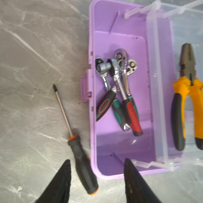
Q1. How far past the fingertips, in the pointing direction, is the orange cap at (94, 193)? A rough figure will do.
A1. about 5 centimeters

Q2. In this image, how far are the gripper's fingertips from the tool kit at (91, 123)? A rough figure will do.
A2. about 8 centimeters

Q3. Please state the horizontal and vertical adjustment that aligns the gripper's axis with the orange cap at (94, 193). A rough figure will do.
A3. left 0 centimeters, then down 14 centimeters

